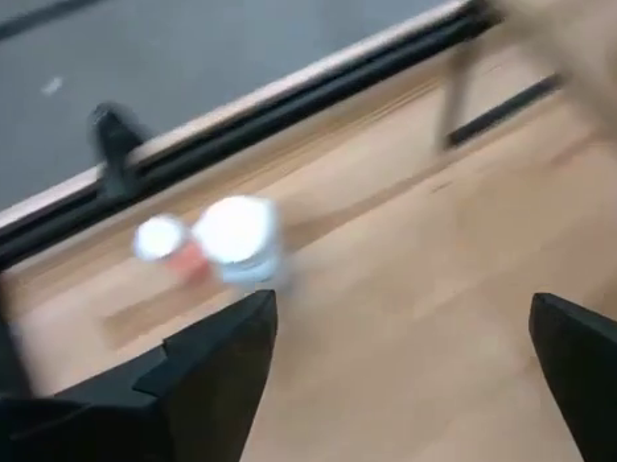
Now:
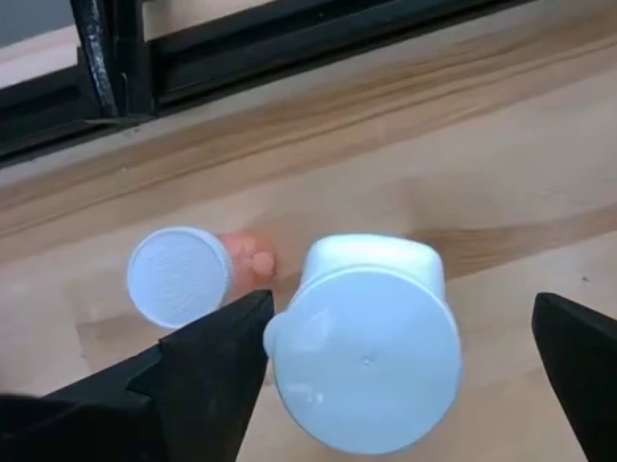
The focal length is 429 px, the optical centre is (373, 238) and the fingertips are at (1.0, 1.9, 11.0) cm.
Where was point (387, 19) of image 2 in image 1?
[254, 128]
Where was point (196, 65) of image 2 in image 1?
[162, 167]
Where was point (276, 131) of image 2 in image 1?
[205, 194]
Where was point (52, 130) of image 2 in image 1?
[82, 214]
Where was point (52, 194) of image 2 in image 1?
[81, 253]
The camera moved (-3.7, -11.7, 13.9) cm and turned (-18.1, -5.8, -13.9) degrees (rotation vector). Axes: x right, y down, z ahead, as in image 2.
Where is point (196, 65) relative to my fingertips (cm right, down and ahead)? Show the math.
In image 1: (162, 167)
Lens distortion: small
Without the rotation = (162, 167) rotated by (18.1, 5.8, 13.9) degrees = (232, -28)
Disparity in y = -28 - 65 = -93 px
Pixels from centre = -28 - 238 = -266 px
Depth = (focal length * move down - pixels from centre * move ahead) / disparity = (429 * (-11.7) - (-266) * 13.9) / (-93) = (-5019.3 - (-3697.4)) / (-93) = -1321.9 / (-93) = 14.2 cm
Right of the camera = (x - centre x) * depth / focal length = (196 - 373) * 14.2 / 429 = -5.9 cm
Down from the camera = (y - centre y) * depth / focal length = (65 - 238) * 14.2 / 429 = -5.7 cm
From the fingertips = (right, down, depth) - fingertips = (-5.9, -5.7, 14.2) - (1.0, 1.9, 11.0) = (-6.9, -7.6, 3.2) cm
Between the fingers? no
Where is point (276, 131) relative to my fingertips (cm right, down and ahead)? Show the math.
In image 1: (205, 194)
Lens distortion: small
Without the rotation = (205, 194) rotated by (18.1, 5.8, 13.9) degrees = (272, 14)
Disparity in y = 14 - 131 = -117 px
Pixels from centre = 14 - 238 = -224 px
Depth = (focal length * move down - pixels from centre * move ahead) / disparity = (429 * (-11.7) - (-224) * 13.9) / (-117) = (-5019.3 - (-3113.6)) / (-117) = -1905.7 / (-117) = 16.3 cm
Right of the camera = (x - centre x) * depth / focal length = (276 - 373) * 16.3 / 429 = -3.7 cm
Down from the camera = (y - centre y) * depth / focal length = (131 - 238) * 16.3 / 429 = -4.1 cm
From the fingertips = (right, down, depth) - fingertips = (-3.7, -4.1, 16.3) - (1.0, 1.9, 11.0) = (-4.7, -6.0, 5.3) cm
Between the fingers? no
